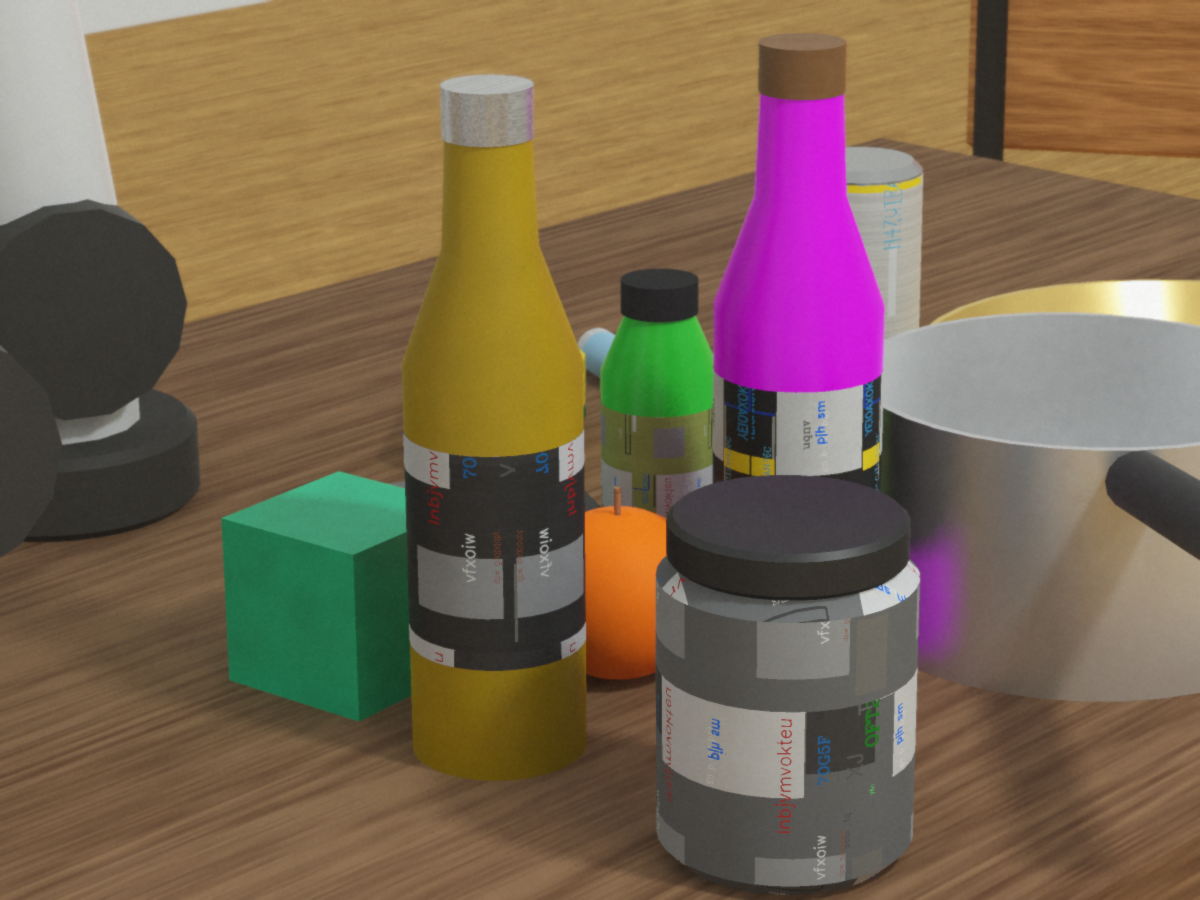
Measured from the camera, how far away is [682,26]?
6444 millimetres

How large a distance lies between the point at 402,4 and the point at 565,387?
19.026ft

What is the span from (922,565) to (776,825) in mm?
193

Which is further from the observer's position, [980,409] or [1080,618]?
[980,409]

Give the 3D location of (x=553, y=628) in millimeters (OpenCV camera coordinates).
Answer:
(-15, 59, 1022)

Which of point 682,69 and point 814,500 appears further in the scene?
point 682,69

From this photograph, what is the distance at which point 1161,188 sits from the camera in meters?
5.091

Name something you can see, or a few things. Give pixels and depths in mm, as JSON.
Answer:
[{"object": "bottle", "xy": [657, 394], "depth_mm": 1170}, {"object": "cube", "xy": [321, 595], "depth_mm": 1074}]

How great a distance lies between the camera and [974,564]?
3.570ft

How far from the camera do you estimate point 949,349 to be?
1.208 m

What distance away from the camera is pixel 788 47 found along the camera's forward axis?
1.038 metres

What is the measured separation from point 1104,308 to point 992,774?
1.491 ft

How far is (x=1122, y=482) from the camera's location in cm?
103.9

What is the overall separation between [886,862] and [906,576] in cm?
9.1

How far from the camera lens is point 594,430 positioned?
1.383 m

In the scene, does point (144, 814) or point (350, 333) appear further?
point (350, 333)

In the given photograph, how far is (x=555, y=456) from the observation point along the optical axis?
1004 millimetres

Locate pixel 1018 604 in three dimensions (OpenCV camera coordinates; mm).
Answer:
(148, 55, 1085)
